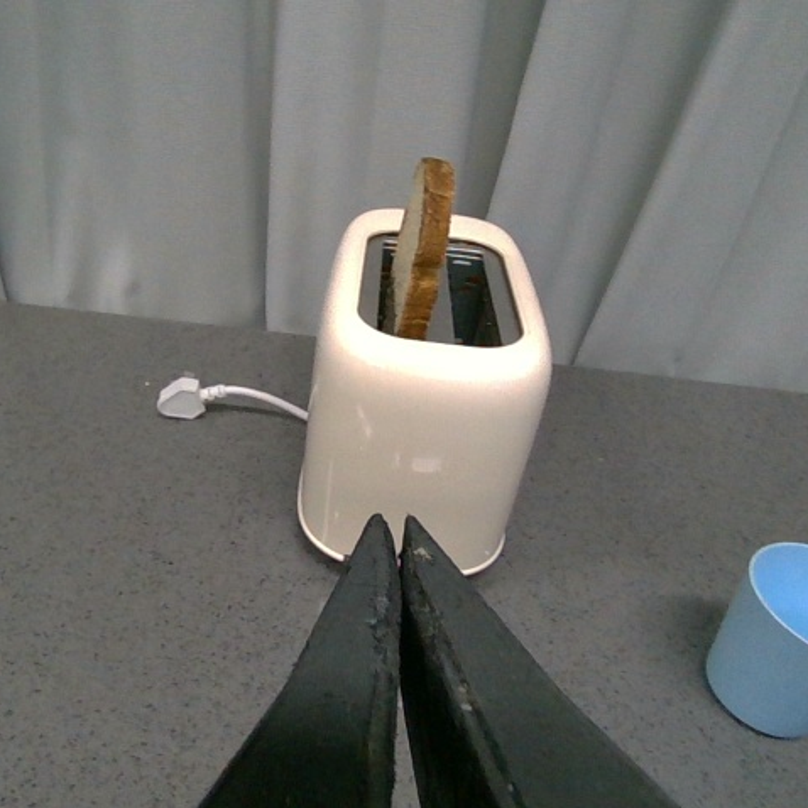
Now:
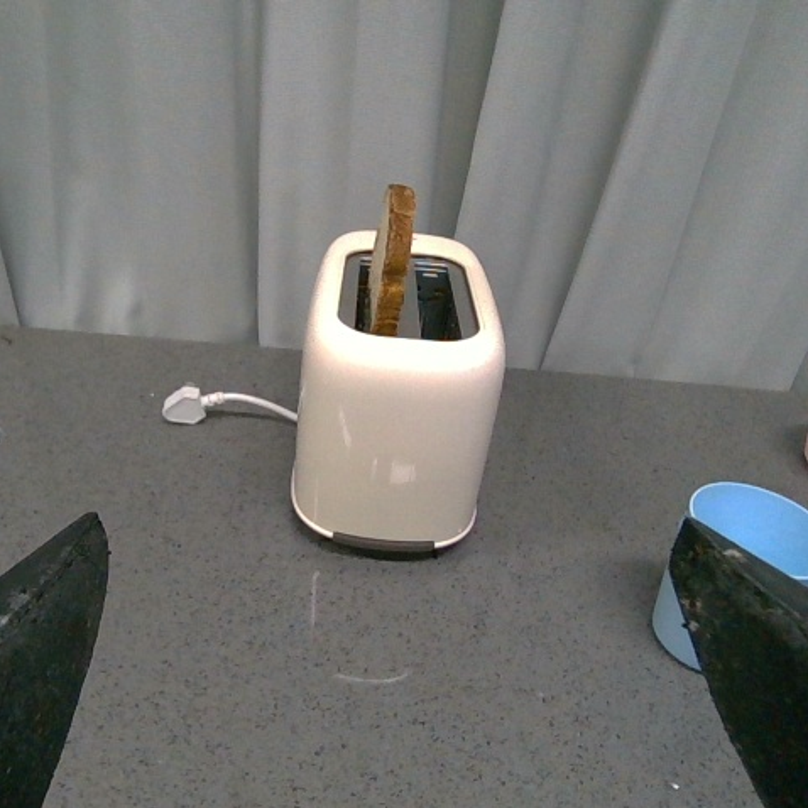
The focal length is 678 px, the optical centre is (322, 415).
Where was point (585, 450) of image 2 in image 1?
[623, 460]
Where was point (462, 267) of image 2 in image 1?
[500, 256]
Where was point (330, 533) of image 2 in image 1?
[340, 556]
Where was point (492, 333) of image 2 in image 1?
[537, 339]
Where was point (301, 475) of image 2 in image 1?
[310, 489]
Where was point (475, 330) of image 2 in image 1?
[518, 334]
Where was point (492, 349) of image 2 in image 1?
[536, 357]
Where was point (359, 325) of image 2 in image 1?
[381, 320]
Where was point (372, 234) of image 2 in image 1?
[399, 213]
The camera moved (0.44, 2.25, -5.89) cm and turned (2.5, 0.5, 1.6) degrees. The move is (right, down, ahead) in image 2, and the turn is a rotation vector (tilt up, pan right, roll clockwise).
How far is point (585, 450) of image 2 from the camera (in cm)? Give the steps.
In image 1: (623, 460)
Lens distortion: small
Without the rotation = (623, 460) rotated by (-2.5, -0.5, -1.6) degrees = (619, 481)
Disparity in x = 619 - 585 = 34 px
Pixels from centre = 619 - 322 = 297 px
Depth = (focal length * move right - pixels from centre * move ahead) / disparity = (678 * 0.44 - 297 * (-5.89)) / 34 = (298.32 - (-1749.33)) / 34 = 2047.65 / 34 = 60.2 cm
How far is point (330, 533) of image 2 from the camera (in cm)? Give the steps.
In image 1: (340, 556)
Lens distortion: small
Without the rotation = (340, 556) rotated by (-2.5, -0.5, -1.6) degrees = (339, 587)
Disparity in y = 587 - 533 = 54 px
Pixels from centre = 587 - 415 = 172 px
Depth = (focal length * move down - pixels from centre * move ahead) / disparity = (678 * 2.25 - 172 * (-5.89)) / 54 = (1525.5 - (-1013.08)) / 54 = 2538.58 / 54 = 47.0 cm
